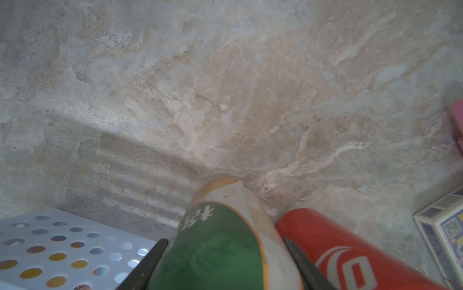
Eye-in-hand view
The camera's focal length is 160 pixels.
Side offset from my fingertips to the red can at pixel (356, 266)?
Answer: right: 0.067m
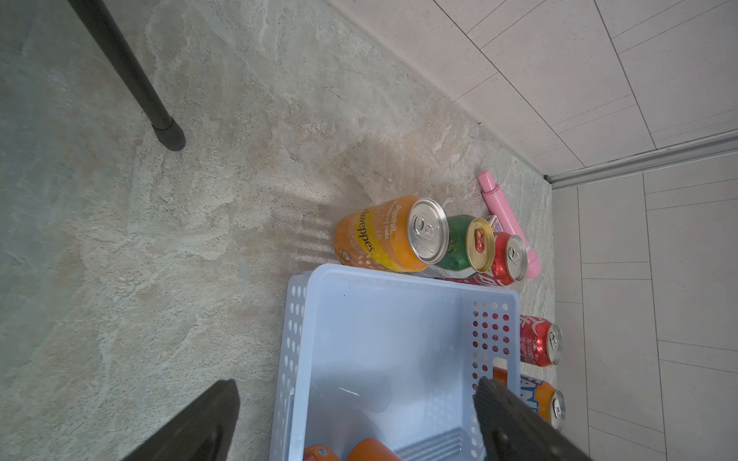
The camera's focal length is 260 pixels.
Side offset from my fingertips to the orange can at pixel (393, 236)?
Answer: right: 0.028m
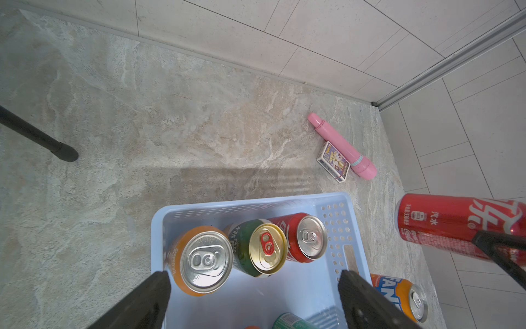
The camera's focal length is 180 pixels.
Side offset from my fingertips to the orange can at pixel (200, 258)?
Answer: left: 0.054m
